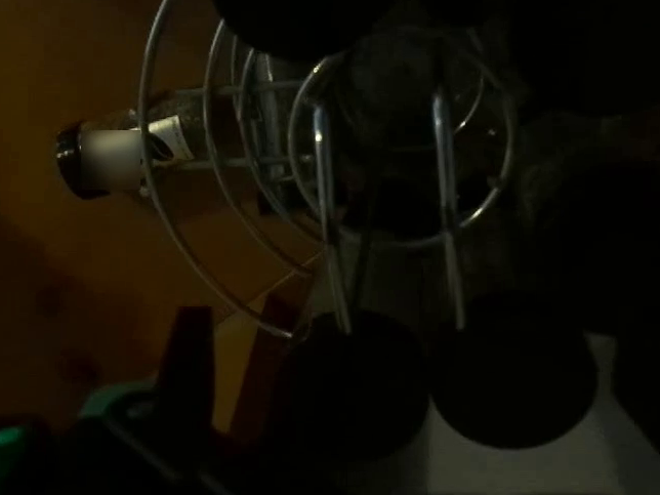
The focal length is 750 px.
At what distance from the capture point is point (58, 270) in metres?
0.483

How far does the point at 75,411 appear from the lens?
1.725 ft

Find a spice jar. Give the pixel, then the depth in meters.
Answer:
(115, 160), 0.403 meters

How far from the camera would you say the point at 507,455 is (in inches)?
14.60

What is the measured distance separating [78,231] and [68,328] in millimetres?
73

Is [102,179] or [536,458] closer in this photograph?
[536,458]

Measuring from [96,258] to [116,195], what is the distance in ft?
0.156

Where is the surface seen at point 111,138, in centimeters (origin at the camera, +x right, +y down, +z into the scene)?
(-11.9, -5.9, 40.1)

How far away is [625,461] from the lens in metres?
0.323

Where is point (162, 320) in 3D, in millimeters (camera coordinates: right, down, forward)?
(-111, 48, 489)

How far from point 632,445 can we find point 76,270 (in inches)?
13.31

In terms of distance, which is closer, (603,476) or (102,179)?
(603,476)

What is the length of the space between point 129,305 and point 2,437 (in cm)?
39.4

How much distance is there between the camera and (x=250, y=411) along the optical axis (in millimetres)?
358

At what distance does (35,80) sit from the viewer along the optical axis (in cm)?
43.6

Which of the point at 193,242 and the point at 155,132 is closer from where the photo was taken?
the point at 155,132

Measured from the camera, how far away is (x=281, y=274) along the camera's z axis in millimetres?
462

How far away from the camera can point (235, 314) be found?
1.553ft
